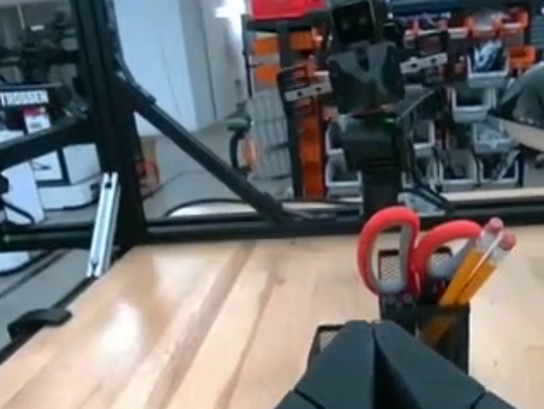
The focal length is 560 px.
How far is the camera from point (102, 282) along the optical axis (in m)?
0.674

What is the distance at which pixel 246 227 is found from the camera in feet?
2.524

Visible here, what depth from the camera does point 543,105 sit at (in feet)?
1.620

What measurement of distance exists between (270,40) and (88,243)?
7.184ft

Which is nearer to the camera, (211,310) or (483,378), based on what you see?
(483,378)

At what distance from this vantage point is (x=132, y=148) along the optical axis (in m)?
0.775

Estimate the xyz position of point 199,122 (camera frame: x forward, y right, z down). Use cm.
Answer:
(490.3, -60.3, -68.4)

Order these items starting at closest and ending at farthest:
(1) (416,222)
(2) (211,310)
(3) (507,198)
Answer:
1. (1) (416,222)
2. (2) (211,310)
3. (3) (507,198)

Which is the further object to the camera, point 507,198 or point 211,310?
point 507,198

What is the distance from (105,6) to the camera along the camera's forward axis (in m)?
0.738

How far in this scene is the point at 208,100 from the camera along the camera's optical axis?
16.046ft

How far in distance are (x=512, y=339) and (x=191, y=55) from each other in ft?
15.218

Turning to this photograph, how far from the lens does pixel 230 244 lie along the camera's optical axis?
2.457 feet

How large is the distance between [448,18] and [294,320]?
193.6 centimetres

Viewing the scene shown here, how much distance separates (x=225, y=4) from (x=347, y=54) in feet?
14.925

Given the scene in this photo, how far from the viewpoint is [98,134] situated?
2.507ft

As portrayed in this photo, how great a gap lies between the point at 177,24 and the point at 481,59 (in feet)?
10.471

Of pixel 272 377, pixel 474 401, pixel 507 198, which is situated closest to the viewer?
pixel 474 401

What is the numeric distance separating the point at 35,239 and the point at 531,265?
0.672 m

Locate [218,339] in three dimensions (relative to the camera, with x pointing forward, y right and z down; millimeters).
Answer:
(508, -48, 123)

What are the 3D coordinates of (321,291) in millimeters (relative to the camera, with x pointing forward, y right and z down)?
(579, 53, 91)

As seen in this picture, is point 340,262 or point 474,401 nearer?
point 474,401

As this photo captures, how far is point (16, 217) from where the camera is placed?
0.919m
